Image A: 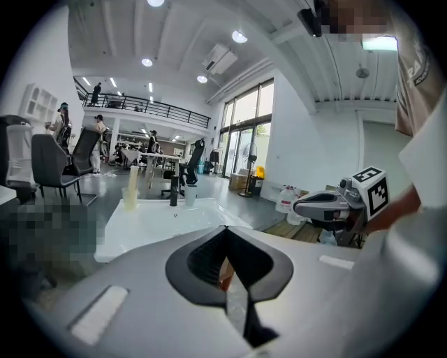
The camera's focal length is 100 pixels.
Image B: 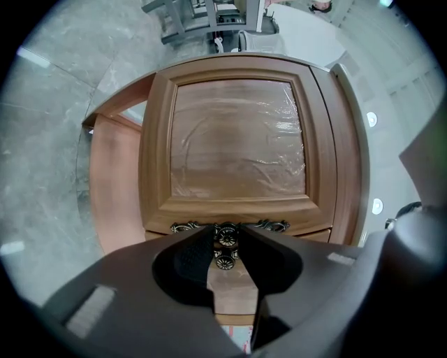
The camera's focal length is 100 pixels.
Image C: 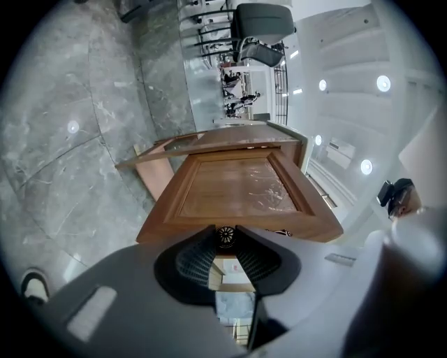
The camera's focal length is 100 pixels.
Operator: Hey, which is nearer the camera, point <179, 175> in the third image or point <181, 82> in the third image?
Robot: Point <179, 175> in the third image is closest.
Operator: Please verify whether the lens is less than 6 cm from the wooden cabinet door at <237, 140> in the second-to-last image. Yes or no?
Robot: No.
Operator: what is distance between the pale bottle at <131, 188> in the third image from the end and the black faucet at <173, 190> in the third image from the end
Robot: It comes to 21 cm.
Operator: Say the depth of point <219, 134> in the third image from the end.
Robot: I'd estimate 500 cm.
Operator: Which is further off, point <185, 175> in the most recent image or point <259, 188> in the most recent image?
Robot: That's point <185, 175> in the most recent image.
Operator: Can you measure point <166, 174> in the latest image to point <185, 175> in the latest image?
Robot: Approximately 44 cm.
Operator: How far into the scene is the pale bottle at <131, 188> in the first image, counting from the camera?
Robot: I'd estimate 41 cm.
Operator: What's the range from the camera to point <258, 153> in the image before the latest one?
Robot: I'd estimate 11 cm.
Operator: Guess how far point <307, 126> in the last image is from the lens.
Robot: Close to 420 cm.
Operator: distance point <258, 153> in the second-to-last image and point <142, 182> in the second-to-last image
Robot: Looks like 15 cm.
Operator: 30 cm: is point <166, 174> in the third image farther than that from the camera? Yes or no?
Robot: Yes.
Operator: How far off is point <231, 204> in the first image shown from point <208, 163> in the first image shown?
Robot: Around 323 cm, point to point.
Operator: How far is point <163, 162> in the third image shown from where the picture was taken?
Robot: Estimated at 53 cm.
